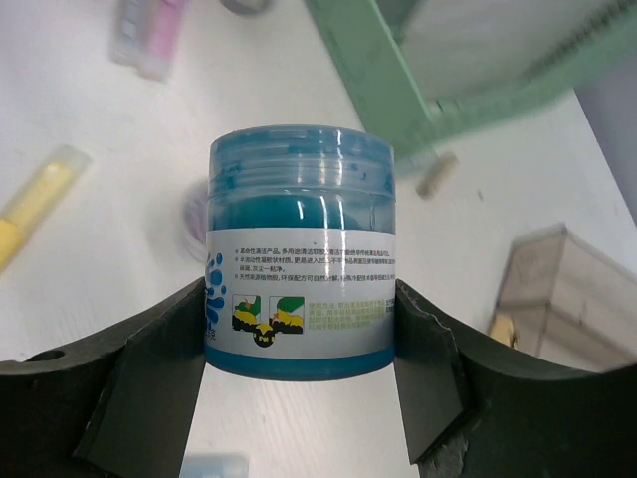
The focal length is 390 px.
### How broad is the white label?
1.3 in

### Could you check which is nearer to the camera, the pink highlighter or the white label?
the white label

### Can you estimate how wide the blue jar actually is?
2.2 in

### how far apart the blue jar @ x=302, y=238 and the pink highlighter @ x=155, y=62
12.4 in

